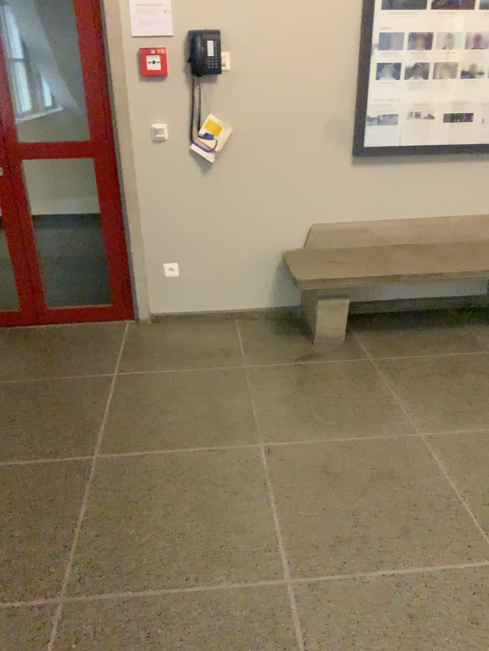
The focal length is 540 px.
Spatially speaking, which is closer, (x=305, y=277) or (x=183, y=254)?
(x=305, y=277)

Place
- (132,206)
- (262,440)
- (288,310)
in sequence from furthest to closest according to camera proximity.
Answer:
(288,310) → (132,206) → (262,440)

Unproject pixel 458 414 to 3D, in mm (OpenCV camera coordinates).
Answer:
(964, 432, 2434)

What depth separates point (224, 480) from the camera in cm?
210

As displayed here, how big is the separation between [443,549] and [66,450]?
1.50 m

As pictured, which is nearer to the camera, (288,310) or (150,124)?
(150,124)

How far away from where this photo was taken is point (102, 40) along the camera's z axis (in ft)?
9.20

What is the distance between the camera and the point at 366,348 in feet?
10.1

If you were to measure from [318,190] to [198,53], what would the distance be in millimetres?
1001

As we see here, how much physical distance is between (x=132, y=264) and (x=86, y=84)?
1.03 m

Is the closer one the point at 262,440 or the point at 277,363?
the point at 262,440

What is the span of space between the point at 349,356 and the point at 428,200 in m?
1.10

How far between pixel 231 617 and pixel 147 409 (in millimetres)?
1155

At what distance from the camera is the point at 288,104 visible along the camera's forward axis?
299 centimetres

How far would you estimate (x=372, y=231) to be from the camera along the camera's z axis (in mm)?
3293

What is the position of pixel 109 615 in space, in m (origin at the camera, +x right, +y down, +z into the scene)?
(-0.39, 0.87, 1.58)

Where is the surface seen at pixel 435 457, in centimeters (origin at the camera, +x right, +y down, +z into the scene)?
(77, 56, 218)

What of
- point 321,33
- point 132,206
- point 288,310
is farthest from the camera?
point 288,310

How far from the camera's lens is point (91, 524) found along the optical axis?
1896mm

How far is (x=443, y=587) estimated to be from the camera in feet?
5.40

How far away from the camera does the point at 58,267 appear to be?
4.39 m

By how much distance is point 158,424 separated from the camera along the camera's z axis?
96.0 inches

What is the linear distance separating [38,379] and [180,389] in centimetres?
77
